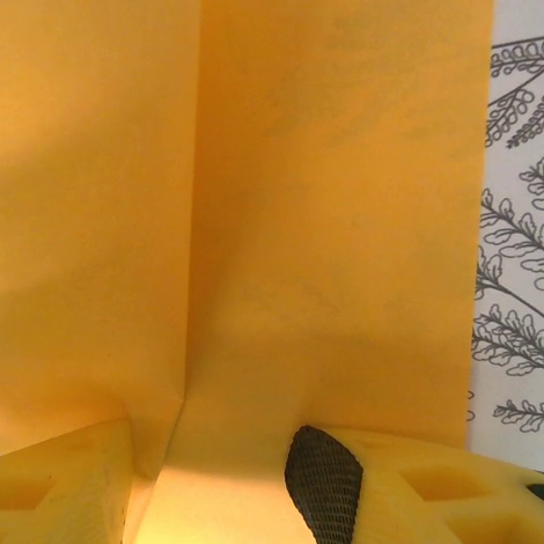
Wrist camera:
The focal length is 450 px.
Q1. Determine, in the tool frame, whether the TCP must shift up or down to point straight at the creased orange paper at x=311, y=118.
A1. up

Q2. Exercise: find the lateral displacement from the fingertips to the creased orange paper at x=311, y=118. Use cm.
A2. right 1.3 cm

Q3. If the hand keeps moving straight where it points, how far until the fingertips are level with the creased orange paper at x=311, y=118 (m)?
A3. 0.008 m

